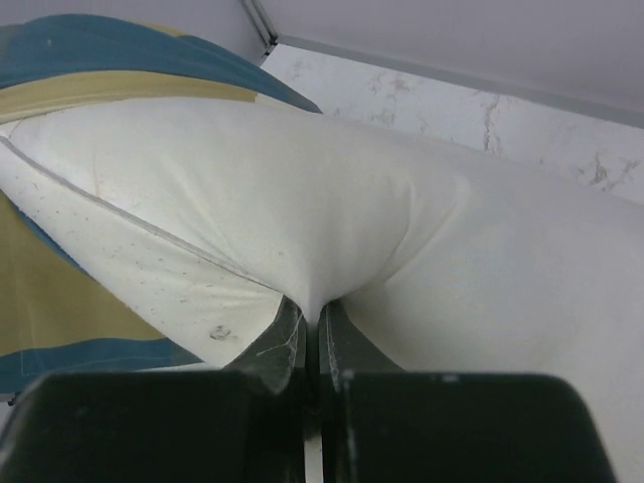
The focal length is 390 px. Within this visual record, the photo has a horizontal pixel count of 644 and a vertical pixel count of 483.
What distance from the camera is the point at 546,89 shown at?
0.574 m

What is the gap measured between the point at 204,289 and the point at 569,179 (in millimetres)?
538

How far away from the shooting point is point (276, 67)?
81.0 cm

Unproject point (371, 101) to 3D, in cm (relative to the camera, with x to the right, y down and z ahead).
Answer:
(9.1, -24.7, 68.7)

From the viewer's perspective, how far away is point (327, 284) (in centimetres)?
12.7

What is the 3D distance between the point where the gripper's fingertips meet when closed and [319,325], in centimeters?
4.3

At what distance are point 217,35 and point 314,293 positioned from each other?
0.837m

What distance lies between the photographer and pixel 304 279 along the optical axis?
0.400 feet

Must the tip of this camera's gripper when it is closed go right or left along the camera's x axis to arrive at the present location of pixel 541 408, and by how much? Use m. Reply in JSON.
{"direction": "right", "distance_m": 0.020}

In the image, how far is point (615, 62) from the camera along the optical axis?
485mm

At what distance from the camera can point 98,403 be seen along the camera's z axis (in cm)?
3.2

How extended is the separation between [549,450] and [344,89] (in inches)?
29.59

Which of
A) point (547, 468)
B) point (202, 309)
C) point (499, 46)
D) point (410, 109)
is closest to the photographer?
point (547, 468)

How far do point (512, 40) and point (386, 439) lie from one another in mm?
647

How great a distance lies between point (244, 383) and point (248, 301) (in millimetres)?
100

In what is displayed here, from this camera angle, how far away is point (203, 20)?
765 millimetres

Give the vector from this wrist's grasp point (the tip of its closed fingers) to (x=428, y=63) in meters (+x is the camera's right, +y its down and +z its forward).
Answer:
(0.188, -0.328, 0.525)

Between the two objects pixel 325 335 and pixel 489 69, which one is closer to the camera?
pixel 325 335

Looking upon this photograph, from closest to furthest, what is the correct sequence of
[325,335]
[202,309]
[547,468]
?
[547,468] < [325,335] < [202,309]

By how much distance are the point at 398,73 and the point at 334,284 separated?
657 mm

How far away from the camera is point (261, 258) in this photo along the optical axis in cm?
12.6

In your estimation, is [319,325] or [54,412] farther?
[319,325]

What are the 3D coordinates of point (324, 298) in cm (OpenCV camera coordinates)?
(0.1, 1.8, 12.6)

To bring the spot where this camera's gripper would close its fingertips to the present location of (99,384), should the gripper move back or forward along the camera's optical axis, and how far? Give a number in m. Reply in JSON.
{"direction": "back", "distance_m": 0.115}

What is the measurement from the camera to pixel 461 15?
555mm

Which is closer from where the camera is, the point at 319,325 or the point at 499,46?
the point at 319,325

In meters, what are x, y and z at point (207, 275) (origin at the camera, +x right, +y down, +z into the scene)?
(-0.039, 0.011, 0.135)
